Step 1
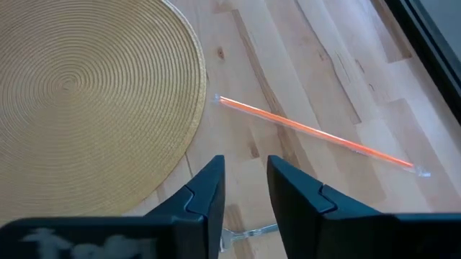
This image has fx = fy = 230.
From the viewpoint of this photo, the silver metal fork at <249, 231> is 0.266 m away.
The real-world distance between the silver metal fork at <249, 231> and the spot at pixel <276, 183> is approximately 0.191 m.
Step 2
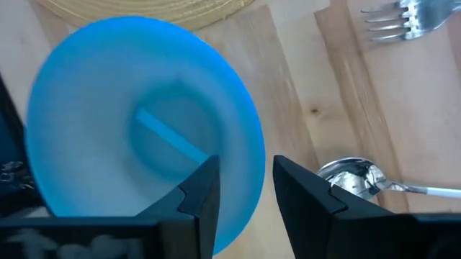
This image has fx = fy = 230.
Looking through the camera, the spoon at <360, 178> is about 0.183 m away.
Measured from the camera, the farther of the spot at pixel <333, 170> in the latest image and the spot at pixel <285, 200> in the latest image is the spot at pixel <333, 170> in the latest image.
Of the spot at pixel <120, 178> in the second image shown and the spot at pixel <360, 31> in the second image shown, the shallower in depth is the spot at pixel <360, 31> in the second image shown.
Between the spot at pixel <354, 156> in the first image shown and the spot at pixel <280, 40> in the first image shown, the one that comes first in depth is the spot at pixel <354, 156> in the first image shown.
